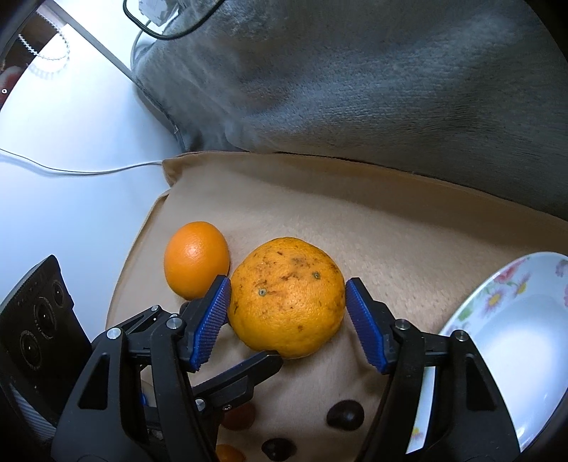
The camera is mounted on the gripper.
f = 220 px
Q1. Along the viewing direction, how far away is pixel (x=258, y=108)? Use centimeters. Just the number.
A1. 15.1

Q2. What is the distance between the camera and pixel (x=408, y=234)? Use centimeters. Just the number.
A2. 13.8

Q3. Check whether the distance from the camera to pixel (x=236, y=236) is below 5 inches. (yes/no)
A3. no

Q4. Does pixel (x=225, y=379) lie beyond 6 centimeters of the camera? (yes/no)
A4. yes

